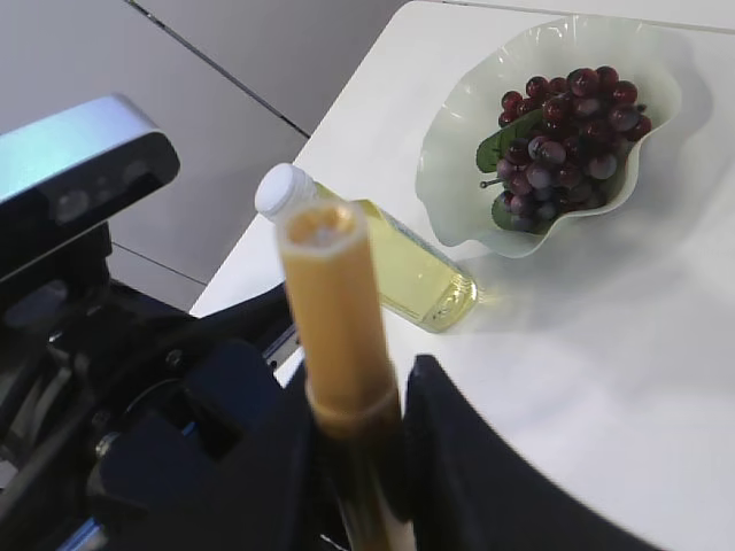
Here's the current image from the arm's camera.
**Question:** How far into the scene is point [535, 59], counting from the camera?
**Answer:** 0.51 metres

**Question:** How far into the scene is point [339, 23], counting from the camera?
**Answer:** 1.31 metres

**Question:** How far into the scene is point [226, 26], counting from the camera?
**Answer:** 1.21 metres

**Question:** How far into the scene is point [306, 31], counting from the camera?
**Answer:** 1.28 metres

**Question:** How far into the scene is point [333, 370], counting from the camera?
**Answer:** 0.08 metres

